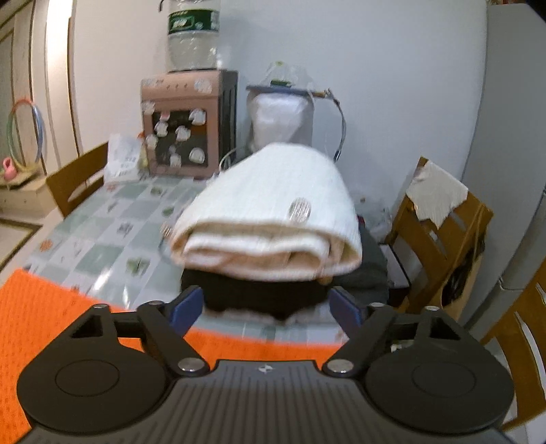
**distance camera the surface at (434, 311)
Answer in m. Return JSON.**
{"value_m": 0.078}

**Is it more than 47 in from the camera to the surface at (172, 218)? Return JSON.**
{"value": false}

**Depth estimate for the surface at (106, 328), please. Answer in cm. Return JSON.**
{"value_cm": 6.8}

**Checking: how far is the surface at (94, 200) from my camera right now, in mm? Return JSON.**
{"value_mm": 668}

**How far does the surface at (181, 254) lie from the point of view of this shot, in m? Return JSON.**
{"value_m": 0.300}

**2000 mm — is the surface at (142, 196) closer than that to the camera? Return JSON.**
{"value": true}

